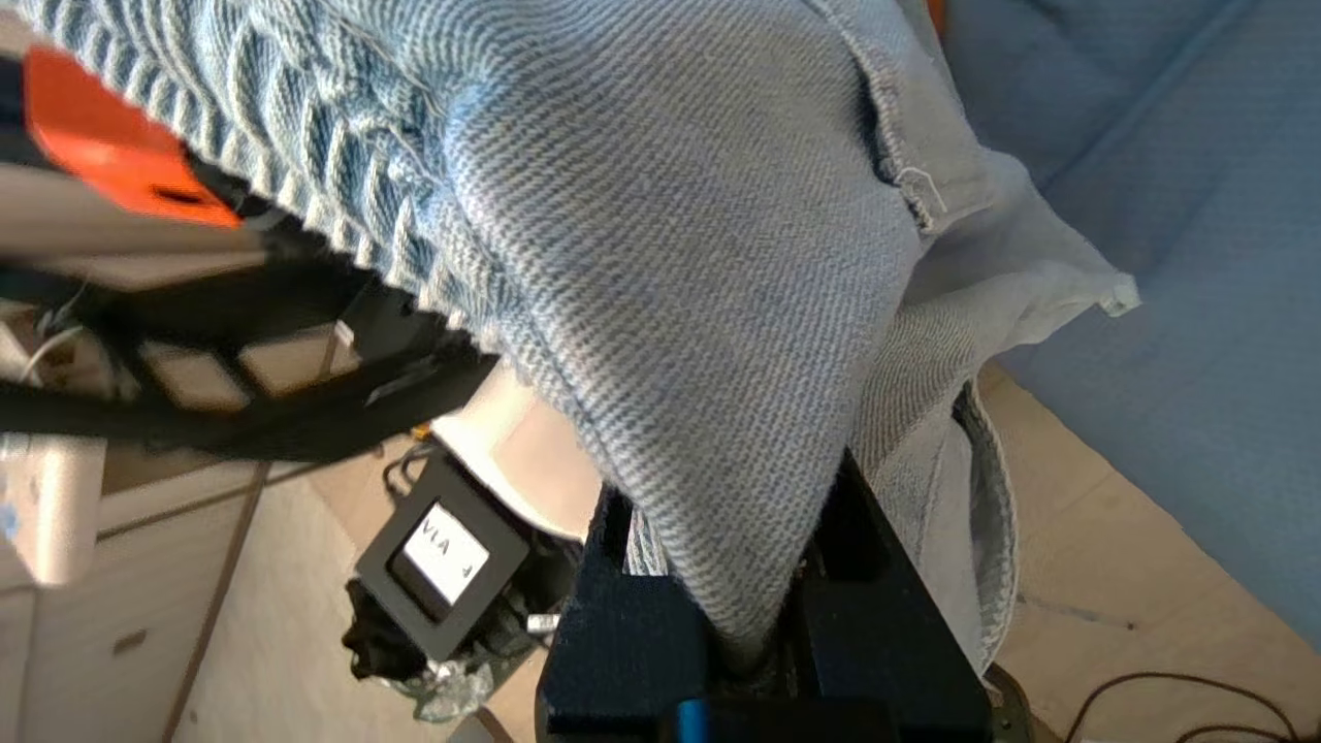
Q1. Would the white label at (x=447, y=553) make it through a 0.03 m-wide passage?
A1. No

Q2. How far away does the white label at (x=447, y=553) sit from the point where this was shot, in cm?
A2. 54.5 cm

